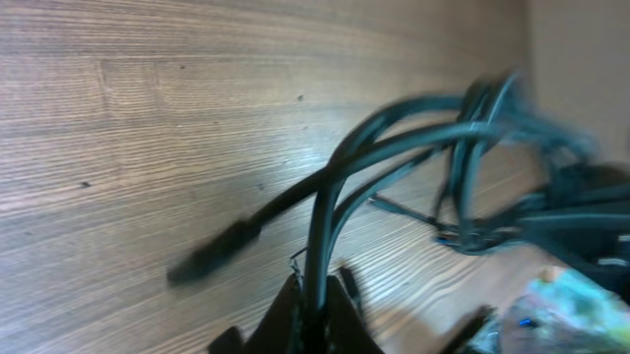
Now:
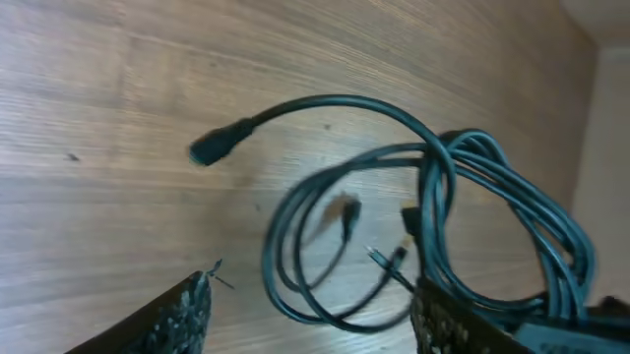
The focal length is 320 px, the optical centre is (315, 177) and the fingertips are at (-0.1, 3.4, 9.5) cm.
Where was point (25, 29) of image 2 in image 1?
[2, 78]
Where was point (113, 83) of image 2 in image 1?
[99, 107]
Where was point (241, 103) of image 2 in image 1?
[218, 96]
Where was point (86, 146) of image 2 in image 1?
[93, 171]
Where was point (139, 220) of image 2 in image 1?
[160, 225]
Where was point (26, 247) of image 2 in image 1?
[72, 274]
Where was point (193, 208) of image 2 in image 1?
[203, 203]
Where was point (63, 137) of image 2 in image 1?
[71, 168]
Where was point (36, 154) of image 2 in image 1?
[54, 190]
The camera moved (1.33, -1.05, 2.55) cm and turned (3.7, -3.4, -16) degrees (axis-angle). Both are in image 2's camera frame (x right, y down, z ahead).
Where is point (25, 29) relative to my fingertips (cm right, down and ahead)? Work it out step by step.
Match in image 1: (2, 78)
Lens distortion: small
Without the rotation = (2, 78) rotated by (-3.7, 3.4, 16) degrees = (77, 31)
Disparity in x = 77 − 25 = 52 px
Pixels from centre = 77 − 315 = -238 px
Depth = (focal length × move right − pixels from centre × move ahead) ÷ disparity = (320 × 1.33 − (-238) × 2.55) ÷ 52 = (425.6 − (-606.9)) ÷ 52 = 1032.5 ÷ 52 = 19.9 cm
Right of the camera ≈ -18.3 cm
Down from the camera ≈ -9.3 cm
From the fingertips = (right, down, depth) − fingertips = (-18.3, -9.3, 19.9) − (-0.1, 3.4, 9.5) = (-18.2, -12.7, 10.4) cm
If I closed now, would that point be between the fingertips? no
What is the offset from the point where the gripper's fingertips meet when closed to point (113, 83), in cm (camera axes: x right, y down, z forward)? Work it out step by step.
Match in image 1: (99, 107)
Lens distortion: small
Without the rotation = (99, 107) rotated by (-3.7, 3.4, 16) degrees = (152, 79)
Disparity in x = 152 − 113 = 39 px
Pixels from centre = 152 − 315 = -163 px
Depth = (focal length × move right − pixels from centre × move ahead) ÷ disparity = (320 × 1.33 − (-163) × 2.55) ÷ 39 = (425.6 − (-415.65)) ÷ 39 = 841.25 ÷ 39 = 21.6 cm
Right of the camera ≈ -13.8 cm
Down from the camera ≈ -6.5 cm
From the fingertips = (right, down, depth) − fingertips = (-13.8, -6.5, 21.6) − (-0.1, 3.4, 9.5) = (-13.7, -9.9, 12.1) cm
If I closed now, would that point be between the fingertips? no
